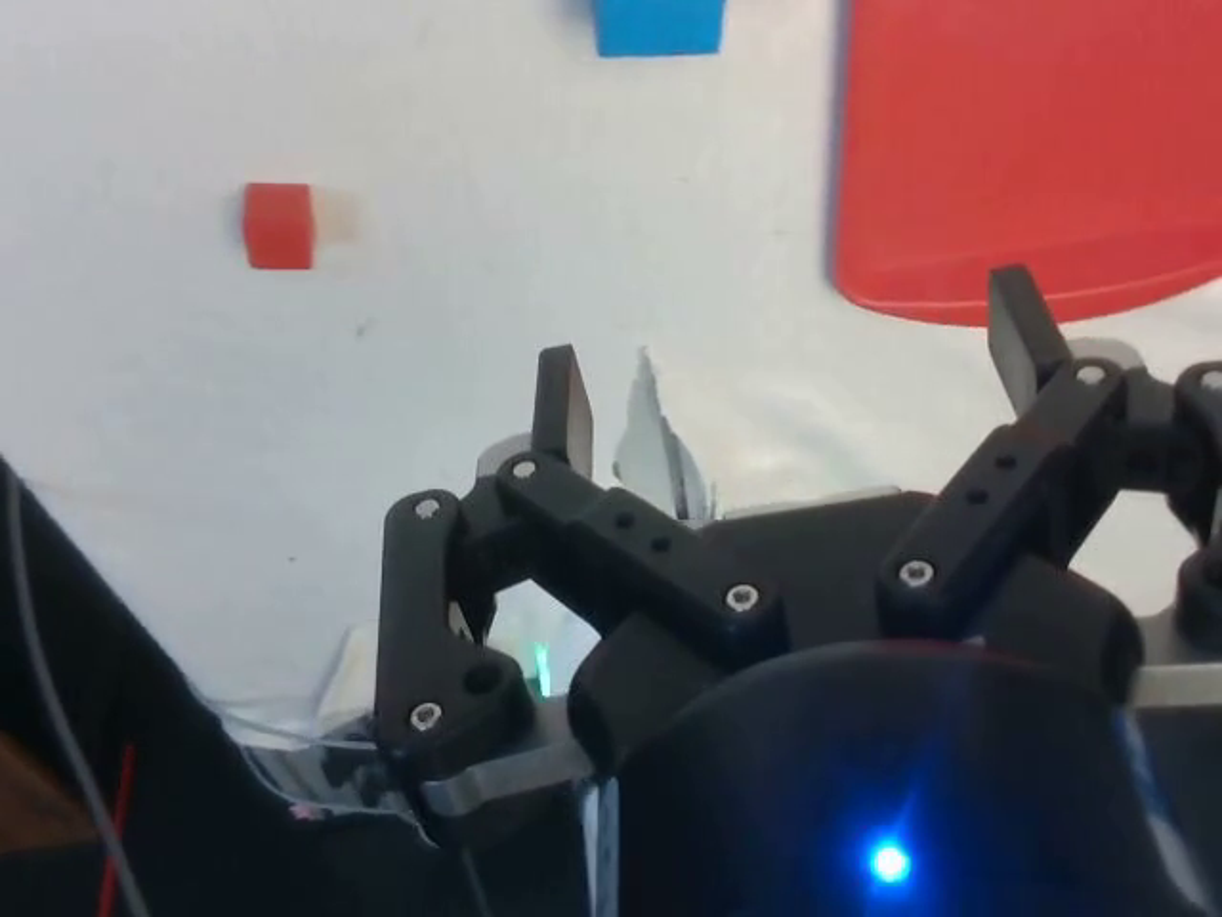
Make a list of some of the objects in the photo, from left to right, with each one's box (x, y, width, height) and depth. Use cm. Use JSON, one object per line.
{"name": "red cube", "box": [242, 183, 73, 86], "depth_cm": 54.1}
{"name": "red plastic tray", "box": [832, 0, 390, 325], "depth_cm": 57.8}

